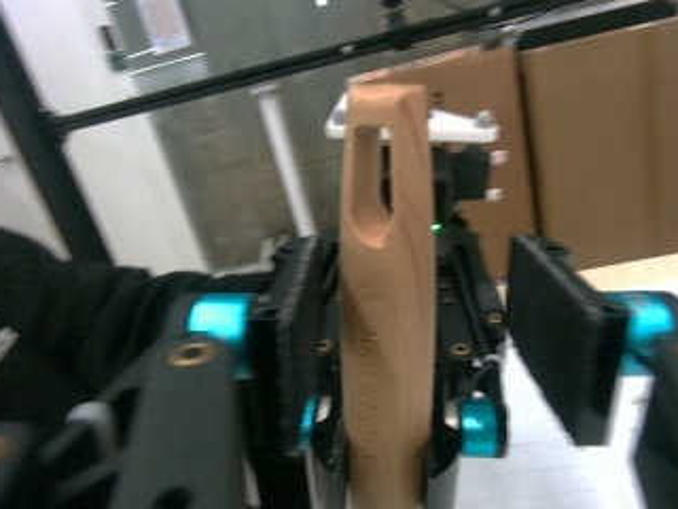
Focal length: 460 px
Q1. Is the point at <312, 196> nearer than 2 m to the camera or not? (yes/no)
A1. No

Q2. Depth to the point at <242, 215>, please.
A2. Somewhere near 2.55 m.

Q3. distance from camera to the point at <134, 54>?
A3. The camera is 2.31 m from the point at <134, 54>.

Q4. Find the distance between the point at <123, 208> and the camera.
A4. The point at <123, 208> sits about 2.39 m away.

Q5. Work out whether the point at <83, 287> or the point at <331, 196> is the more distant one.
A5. That's the point at <331, 196>.

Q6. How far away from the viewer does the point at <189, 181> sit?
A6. I'd say 2.50 m.

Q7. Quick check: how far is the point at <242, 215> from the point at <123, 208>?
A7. About 0.58 m.

